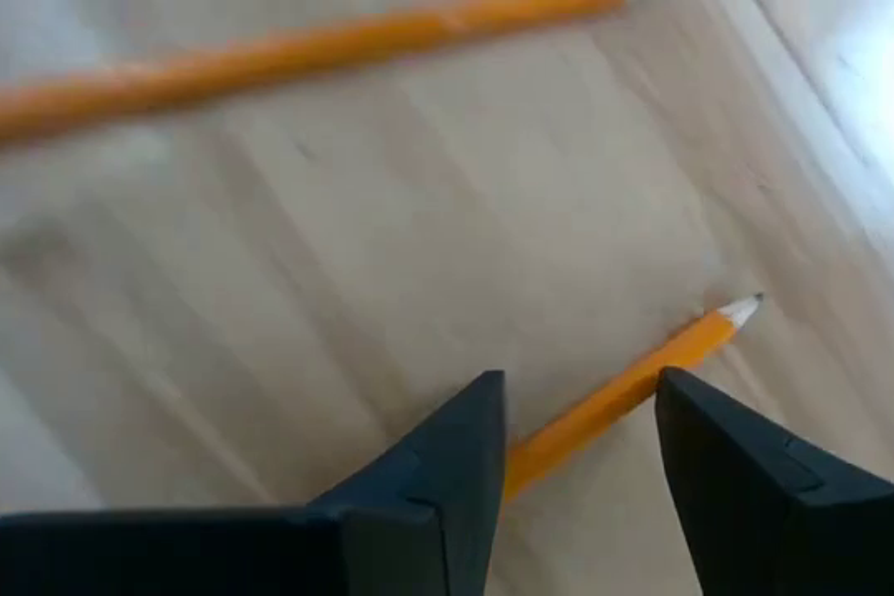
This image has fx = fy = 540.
find the forward offset of the orange pencil located at (67, 101) from the fingertips along the gripper's pointing direction
Give it in millimeters. Just the number. 8
how much do we shift the wrist sideways to center the fingers on the orange pencil located at (67, 101)
Give it in millimeters. Just the number. Use signs: + is left. 95
In the tool frame, what's the up-or-down component of the offset to the orange pencil located at (67, 101) from the tool axis, in millimeters? Just the number. Positive means down. -55
